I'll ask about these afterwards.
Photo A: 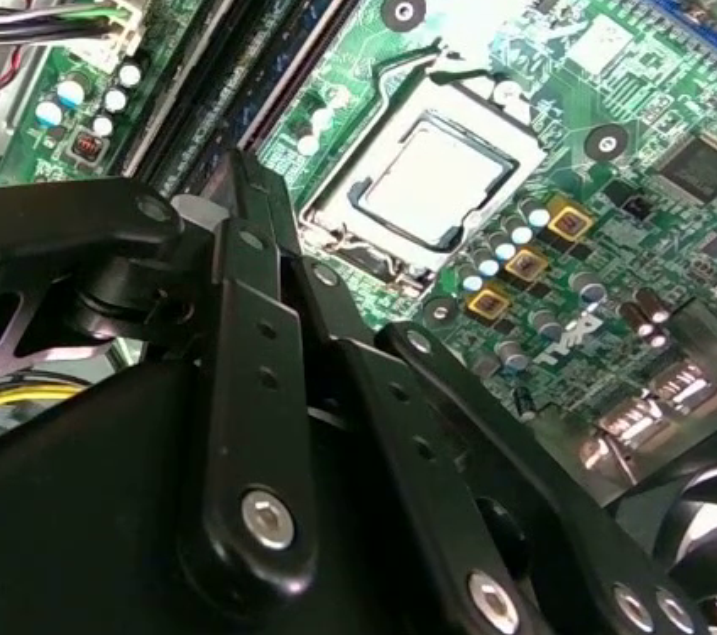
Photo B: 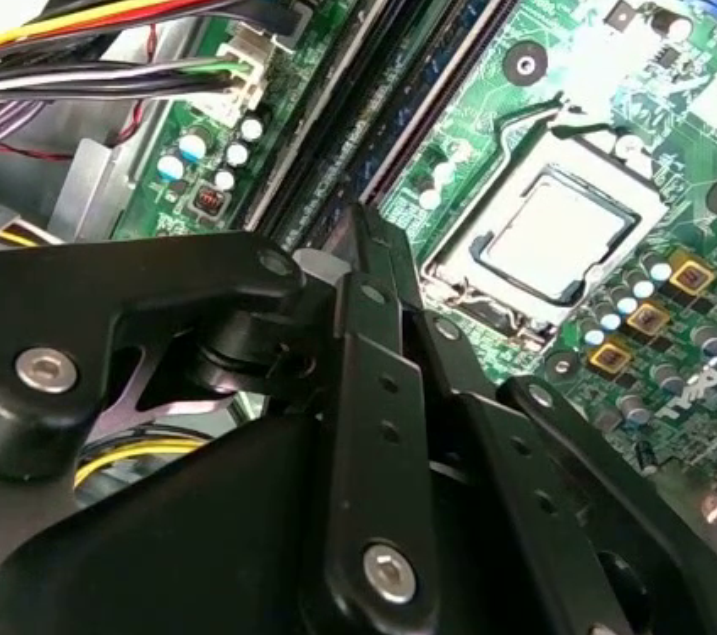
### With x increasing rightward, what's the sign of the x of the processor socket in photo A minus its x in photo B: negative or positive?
Negative.

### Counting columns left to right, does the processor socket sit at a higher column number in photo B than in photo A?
Yes.

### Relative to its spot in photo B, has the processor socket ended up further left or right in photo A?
Left.

